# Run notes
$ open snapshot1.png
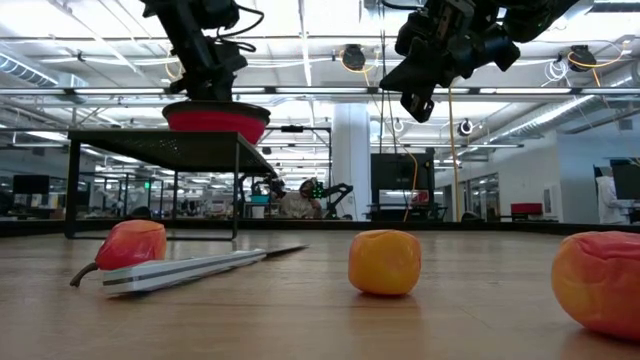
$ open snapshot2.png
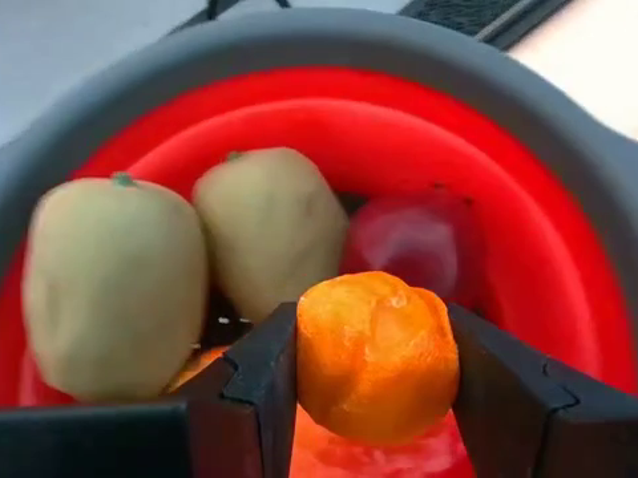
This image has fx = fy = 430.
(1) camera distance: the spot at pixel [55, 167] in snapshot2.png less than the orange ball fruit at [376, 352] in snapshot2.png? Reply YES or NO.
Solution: NO
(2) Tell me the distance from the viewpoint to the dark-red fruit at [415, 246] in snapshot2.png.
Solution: It's roughly 12 centimeters from the lens.
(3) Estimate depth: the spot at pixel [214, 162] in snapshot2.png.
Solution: It's roughly 16 centimeters from the lens.
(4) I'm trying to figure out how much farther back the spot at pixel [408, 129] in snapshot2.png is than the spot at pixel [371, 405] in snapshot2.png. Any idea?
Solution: 6 centimeters more distance.
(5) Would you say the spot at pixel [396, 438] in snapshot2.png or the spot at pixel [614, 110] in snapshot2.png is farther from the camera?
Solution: The spot at pixel [614, 110] in snapshot2.png sits farther back.
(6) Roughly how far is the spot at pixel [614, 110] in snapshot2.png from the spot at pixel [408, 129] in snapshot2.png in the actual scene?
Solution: My estimate is 30 centimeters.
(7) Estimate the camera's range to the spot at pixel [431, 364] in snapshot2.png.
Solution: It's 8 centimeters away.
